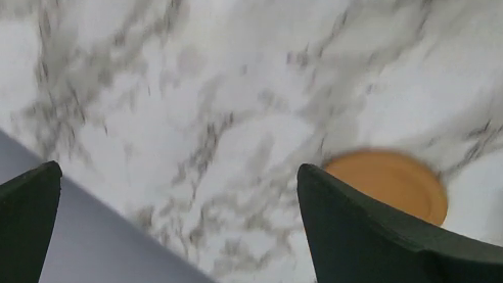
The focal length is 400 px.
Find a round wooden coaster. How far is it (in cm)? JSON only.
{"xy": [392, 178], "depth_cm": 27.4}
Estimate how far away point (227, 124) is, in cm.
30.7
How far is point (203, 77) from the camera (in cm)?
29.2
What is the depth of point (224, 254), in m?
0.390
